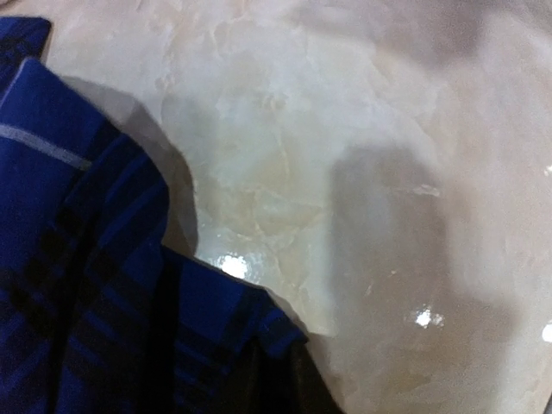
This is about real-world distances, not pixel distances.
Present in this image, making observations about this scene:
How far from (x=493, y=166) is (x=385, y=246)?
2.31 inches

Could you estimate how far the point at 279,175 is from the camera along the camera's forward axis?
10.3cm

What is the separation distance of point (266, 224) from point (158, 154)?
51mm

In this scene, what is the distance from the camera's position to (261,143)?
4.16 inches

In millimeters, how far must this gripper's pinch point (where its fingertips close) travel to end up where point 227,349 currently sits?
17

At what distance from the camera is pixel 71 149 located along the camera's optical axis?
2.68 inches

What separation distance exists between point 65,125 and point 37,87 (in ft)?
0.052

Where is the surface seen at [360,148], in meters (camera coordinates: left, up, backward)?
(-0.031, 0.019, -0.102)

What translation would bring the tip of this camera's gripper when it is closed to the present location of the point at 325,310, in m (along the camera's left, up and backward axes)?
(-0.018, 0.015, -0.003)

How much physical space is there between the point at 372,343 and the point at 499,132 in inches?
3.98

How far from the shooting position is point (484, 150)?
0.097m

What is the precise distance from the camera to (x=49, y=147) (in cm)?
6.3

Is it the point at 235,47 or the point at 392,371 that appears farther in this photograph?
the point at 235,47

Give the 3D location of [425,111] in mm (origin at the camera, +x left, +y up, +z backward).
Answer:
(-60, 36, -101)

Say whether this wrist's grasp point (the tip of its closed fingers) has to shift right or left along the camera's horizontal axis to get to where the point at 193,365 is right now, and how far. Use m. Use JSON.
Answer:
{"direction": "left", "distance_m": 0.028}

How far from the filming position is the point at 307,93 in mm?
106

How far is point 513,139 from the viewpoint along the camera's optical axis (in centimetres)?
9.6

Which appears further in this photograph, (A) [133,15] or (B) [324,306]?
(A) [133,15]

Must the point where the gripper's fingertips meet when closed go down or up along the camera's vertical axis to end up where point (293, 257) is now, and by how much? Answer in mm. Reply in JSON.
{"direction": "up", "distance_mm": 34}

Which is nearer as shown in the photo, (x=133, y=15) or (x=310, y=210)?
(x=310, y=210)

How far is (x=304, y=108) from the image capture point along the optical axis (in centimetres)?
10.6

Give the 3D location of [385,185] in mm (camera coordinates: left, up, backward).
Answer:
(-40, 6, -99)

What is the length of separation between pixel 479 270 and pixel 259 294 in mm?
84

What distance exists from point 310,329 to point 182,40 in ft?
0.433

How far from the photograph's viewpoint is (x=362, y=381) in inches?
3.58
